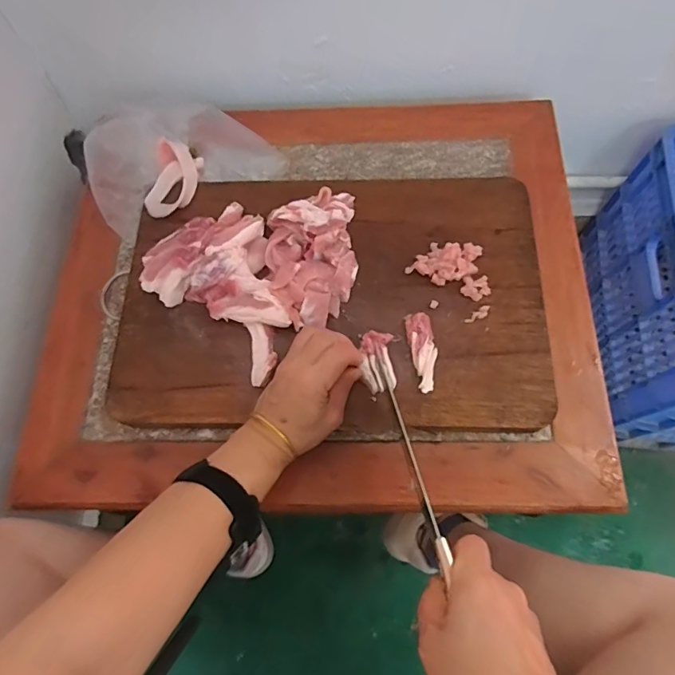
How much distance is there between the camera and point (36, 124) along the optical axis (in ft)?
2.496

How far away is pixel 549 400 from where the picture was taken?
478 mm

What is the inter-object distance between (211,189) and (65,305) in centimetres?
24.3

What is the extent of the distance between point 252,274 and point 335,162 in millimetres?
213

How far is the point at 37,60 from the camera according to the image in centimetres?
71.9

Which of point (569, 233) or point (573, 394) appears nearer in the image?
point (573, 394)

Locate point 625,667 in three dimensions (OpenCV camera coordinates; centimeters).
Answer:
(23.4, 26.8, 39.4)

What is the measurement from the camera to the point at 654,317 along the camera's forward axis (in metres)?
0.712

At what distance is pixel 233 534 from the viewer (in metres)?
0.378

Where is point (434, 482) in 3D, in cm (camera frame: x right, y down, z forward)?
(9.5, 14.2, 47.4)

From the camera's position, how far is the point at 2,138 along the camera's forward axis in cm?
71.7

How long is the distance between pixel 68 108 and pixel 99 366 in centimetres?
50.1

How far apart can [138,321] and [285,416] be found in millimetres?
228

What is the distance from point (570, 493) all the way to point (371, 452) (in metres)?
0.199

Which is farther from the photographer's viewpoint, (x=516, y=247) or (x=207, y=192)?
(x=207, y=192)

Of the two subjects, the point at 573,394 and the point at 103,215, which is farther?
the point at 103,215

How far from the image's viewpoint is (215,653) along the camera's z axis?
2.723 feet

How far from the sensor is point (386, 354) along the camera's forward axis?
501 mm

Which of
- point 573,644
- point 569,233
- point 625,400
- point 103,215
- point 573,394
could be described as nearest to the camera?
point 573,644

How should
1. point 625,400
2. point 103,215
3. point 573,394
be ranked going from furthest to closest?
point 625,400
point 103,215
point 573,394

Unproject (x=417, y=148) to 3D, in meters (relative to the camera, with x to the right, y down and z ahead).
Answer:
(0.106, -0.251, 0.641)

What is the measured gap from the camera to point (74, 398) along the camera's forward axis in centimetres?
56.4

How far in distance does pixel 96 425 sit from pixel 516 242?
0.511m
